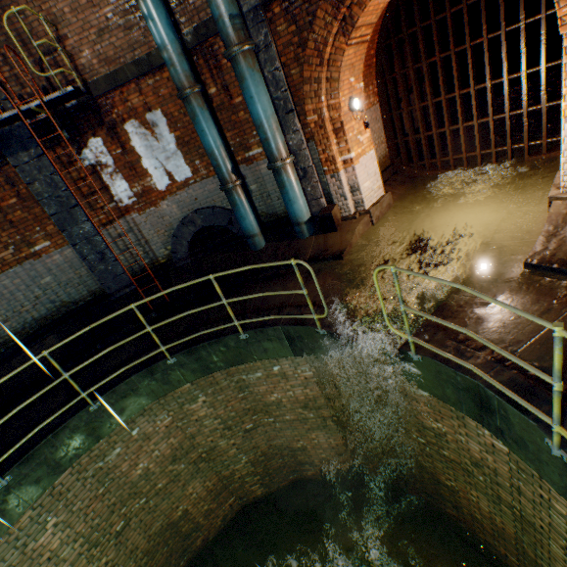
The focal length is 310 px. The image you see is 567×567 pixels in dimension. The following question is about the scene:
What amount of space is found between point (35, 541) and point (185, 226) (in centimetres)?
647

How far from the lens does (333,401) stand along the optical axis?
6.43 metres

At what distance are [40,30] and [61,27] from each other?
40cm

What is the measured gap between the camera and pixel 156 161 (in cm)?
727

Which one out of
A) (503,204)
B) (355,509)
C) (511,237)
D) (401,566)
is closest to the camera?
(511,237)

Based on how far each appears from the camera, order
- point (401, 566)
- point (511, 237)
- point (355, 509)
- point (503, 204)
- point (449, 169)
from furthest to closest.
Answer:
1. point (401, 566)
2. point (355, 509)
3. point (449, 169)
4. point (503, 204)
5. point (511, 237)

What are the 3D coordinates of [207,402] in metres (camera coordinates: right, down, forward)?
(-1.61, 2.49, 6.59)

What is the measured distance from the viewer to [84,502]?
5714 millimetres

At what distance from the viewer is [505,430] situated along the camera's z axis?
3190 millimetres

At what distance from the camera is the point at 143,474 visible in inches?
253

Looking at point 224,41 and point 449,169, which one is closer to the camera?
point 224,41

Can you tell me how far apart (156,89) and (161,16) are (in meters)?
1.39

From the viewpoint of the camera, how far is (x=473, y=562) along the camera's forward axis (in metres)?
6.94

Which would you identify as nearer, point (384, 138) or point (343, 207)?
point (343, 207)

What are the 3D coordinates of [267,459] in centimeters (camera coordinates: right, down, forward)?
(-40, 424, 772)

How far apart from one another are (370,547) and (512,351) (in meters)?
9.60

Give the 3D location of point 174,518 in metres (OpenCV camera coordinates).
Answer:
(-2.44, 5.22, 7.09)

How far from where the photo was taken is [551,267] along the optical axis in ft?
13.2

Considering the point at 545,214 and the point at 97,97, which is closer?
the point at 545,214

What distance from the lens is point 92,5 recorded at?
19.2 feet

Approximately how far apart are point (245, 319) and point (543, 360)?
416cm

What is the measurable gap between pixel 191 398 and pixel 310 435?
2.83 meters

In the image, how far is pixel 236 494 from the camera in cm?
794
